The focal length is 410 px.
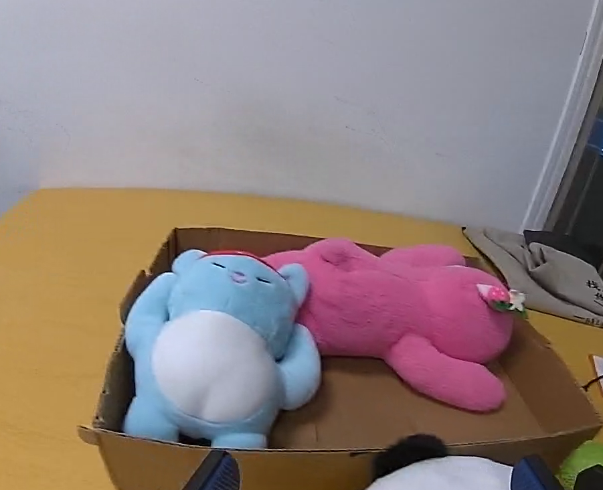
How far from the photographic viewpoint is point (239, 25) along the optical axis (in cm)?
79.3

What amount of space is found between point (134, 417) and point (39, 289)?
0.351m

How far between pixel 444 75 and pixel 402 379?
0.736 meters

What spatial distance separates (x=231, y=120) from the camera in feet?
2.900

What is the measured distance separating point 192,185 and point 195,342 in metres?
0.701

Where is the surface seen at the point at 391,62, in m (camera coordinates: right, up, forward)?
(0.179, 0.420, 0.849)

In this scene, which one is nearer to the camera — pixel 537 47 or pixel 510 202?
pixel 537 47

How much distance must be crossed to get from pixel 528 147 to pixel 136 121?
95.2 cm

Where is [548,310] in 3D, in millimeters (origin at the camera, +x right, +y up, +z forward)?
(453, -105, 653)

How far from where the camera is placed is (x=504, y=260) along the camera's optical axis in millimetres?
774

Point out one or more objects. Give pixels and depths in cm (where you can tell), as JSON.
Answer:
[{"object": "blue plush", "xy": [218, 349], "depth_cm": 29.2}, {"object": "grey cloth bag", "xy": [559, 275], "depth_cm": 71.9}, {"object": "larger pink plush", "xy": [405, 315], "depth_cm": 41.4}, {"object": "green hat", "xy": [593, 456]}, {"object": "shallow cardboard box", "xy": [305, 476], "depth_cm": 25.0}]

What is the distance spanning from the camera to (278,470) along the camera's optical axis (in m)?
0.244

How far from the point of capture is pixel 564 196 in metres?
0.973

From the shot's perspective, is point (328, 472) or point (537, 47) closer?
point (328, 472)

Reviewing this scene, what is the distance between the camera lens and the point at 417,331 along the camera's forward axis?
0.416 meters

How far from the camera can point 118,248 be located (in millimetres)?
642

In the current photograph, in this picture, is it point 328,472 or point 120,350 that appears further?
point 120,350

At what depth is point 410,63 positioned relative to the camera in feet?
2.789
